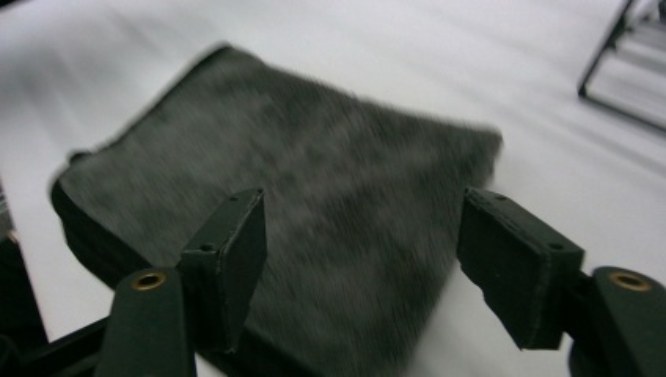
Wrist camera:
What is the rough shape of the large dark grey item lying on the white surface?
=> It is roughly rectangular.
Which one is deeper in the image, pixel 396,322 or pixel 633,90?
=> pixel 633,90
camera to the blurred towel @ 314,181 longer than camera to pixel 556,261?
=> yes
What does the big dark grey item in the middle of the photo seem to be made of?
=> It seems to be made of soft, fuzzy fabric.
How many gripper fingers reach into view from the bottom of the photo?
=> Two fingers
